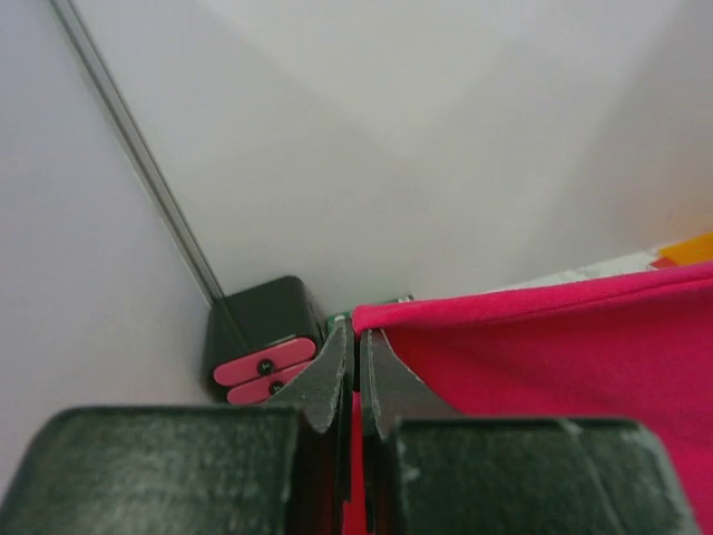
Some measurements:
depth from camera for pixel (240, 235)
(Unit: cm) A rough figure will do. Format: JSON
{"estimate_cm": 85}

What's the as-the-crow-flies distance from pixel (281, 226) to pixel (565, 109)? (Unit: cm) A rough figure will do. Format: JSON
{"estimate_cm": 57}

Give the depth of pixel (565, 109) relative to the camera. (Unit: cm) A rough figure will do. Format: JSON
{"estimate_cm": 78}

